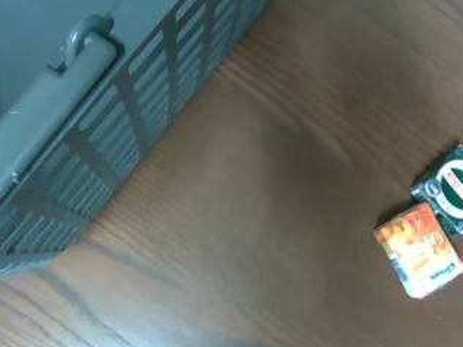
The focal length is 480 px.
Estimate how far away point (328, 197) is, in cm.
45.4
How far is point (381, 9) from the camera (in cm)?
48.6
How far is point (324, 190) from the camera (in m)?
0.45
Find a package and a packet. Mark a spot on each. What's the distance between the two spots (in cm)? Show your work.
Package: pixel (413, 238), depth ≈ 42.9 cm
Packet: pixel (459, 188), depth ≈ 44.9 cm
Difference across the image ≈ 6.7 cm
Depth difference = 44.9 − 42.9 = 2.0 cm
Total distance = √(difference across the image² + depth difference²) = √(6.7² + 2.0²) = 7.0 cm
